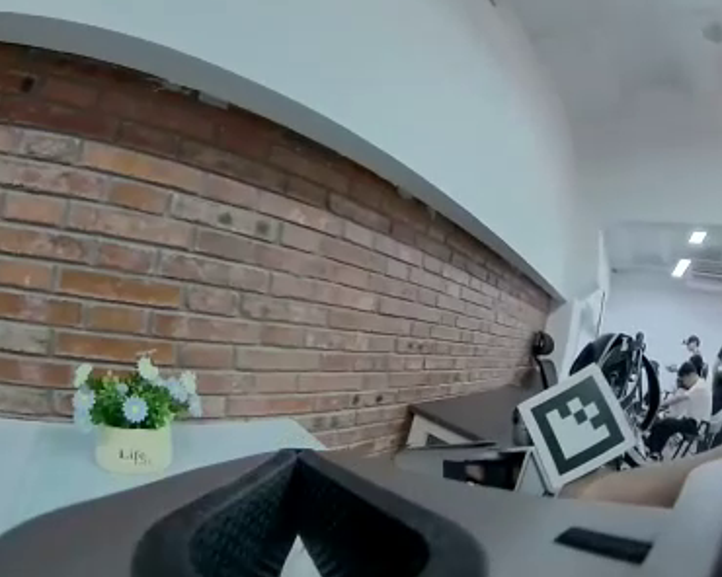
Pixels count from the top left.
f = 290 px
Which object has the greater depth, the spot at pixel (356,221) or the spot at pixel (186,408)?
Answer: The spot at pixel (356,221).
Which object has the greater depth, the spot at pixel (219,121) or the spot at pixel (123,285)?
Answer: The spot at pixel (219,121).
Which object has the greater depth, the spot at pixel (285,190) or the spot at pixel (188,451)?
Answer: The spot at pixel (285,190).
